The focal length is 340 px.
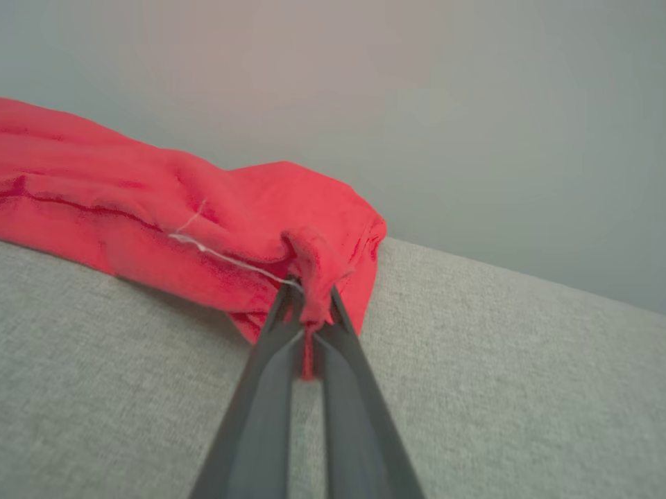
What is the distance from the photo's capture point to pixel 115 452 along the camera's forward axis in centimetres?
9.8

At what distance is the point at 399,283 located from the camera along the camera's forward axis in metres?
0.181

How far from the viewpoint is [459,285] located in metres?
0.190

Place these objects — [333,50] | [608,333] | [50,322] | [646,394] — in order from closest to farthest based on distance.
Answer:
1. [50,322]
2. [646,394]
3. [608,333]
4. [333,50]

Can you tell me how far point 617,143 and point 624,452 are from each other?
244 mm

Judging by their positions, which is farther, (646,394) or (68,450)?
(646,394)

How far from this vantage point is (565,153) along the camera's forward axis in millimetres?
302

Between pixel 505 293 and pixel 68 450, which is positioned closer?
pixel 68 450

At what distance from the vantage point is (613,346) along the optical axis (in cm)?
18.6

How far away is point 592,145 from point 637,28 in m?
0.085

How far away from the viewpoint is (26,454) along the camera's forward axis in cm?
9.0

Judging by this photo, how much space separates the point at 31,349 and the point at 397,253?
0.174 m

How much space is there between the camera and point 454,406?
14.0cm

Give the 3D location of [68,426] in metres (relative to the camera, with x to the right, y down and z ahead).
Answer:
(-0.084, 0.057, 0.098)

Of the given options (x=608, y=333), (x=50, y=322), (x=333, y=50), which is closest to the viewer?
(x=50, y=322)

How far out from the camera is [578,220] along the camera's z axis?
34.1cm

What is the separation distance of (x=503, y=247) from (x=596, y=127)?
14.2 cm

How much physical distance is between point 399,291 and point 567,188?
239mm

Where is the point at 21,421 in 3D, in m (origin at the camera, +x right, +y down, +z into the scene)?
(-0.099, 0.055, 0.096)

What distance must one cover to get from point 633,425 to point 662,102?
0.239 m

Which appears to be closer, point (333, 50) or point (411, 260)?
point (411, 260)

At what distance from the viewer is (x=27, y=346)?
0.365ft

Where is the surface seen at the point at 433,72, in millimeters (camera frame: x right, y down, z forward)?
(81, -143, 283)
